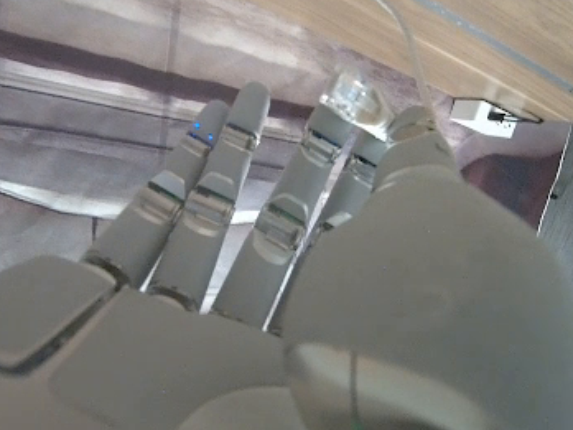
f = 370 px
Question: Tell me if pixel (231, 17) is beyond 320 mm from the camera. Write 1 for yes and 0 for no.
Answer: 1

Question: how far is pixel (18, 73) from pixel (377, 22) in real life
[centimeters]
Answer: My estimate is 54 cm.

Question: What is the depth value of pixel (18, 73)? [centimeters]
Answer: Looks like 51 cm.

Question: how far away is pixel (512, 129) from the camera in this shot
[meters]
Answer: Pixel (512, 129) sits about 0.93 m away.

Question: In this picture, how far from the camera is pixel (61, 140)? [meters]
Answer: It's about 0.55 m away.

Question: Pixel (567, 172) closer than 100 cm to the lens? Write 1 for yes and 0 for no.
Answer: 0

